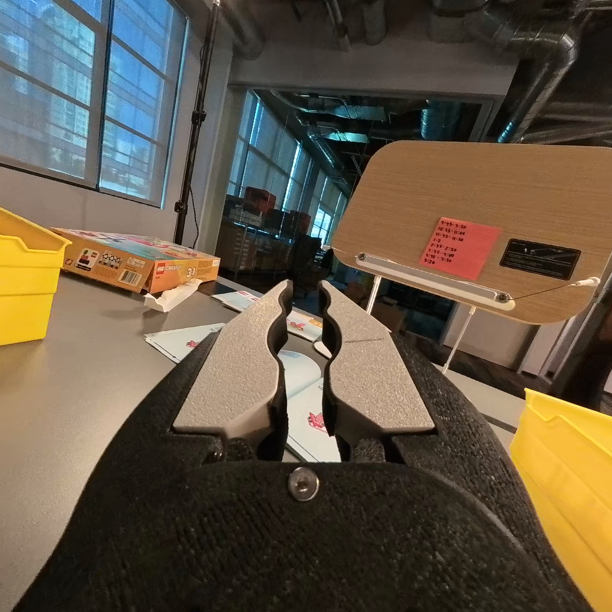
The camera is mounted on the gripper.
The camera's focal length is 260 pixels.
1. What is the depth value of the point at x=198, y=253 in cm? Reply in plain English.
64 cm, roughly.
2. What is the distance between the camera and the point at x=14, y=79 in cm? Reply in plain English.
That's 197 cm.
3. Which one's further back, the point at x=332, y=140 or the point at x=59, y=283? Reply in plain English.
The point at x=332, y=140 is more distant.
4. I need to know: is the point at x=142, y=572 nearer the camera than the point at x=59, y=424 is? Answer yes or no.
Yes.
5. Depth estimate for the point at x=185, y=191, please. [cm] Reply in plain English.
Close to 93 cm.
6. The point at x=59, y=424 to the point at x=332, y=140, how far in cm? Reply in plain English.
Estimated: 573 cm.
